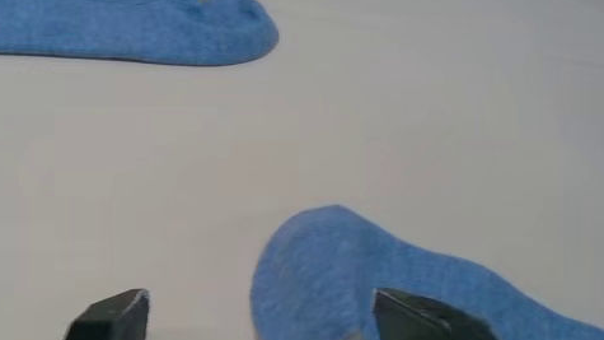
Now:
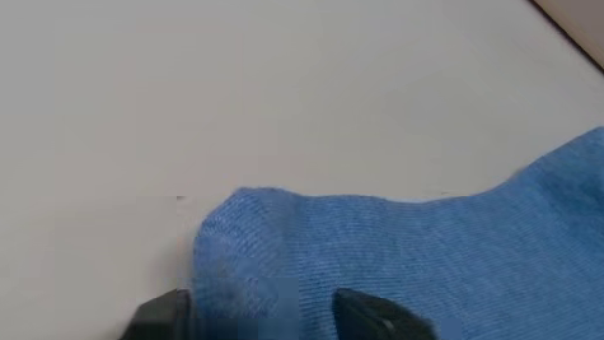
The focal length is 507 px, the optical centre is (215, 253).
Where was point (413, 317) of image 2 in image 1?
on the gripper
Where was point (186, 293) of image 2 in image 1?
on the gripper
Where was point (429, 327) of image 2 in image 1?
on the gripper
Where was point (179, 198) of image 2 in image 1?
out of view
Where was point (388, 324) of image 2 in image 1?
on the gripper
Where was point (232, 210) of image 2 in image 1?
moved
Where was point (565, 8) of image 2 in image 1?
out of view
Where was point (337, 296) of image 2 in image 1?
on the gripper
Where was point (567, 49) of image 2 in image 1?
out of view
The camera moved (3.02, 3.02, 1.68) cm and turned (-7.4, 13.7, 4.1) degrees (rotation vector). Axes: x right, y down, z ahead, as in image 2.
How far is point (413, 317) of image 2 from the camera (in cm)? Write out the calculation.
Same point in image 1: it moves with the camera, so can't triangulate
Depth by eye ~ 8.0 cm
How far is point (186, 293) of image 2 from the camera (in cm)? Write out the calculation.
Same point in image 1: it moves with the camera, so can't triangulate
Depth by eye ~ 9.1 cm
